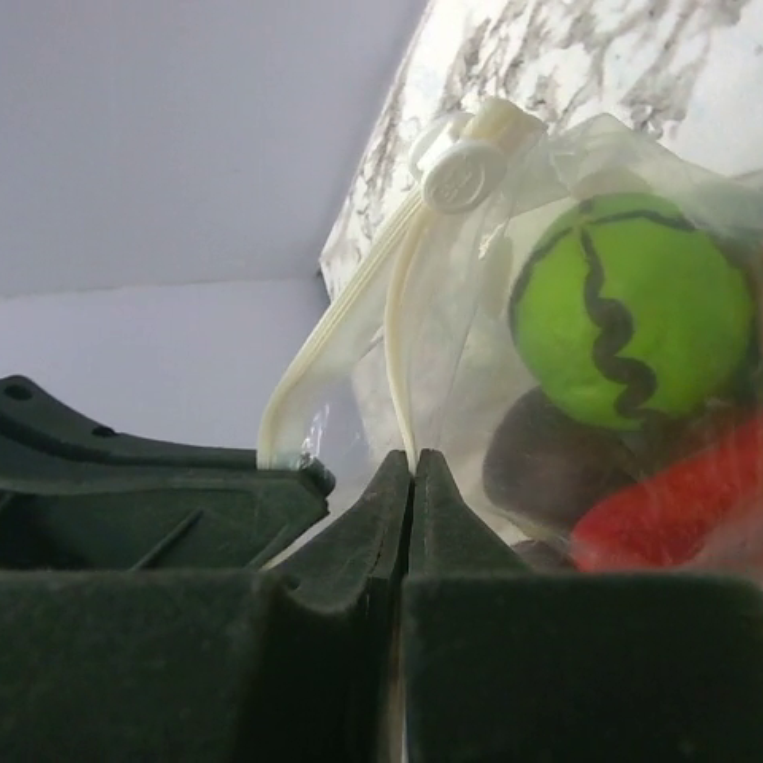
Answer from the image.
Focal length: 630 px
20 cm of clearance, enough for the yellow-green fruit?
Yes
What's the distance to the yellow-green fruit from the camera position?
The camera is 19 cm from the yellow-green fruit.
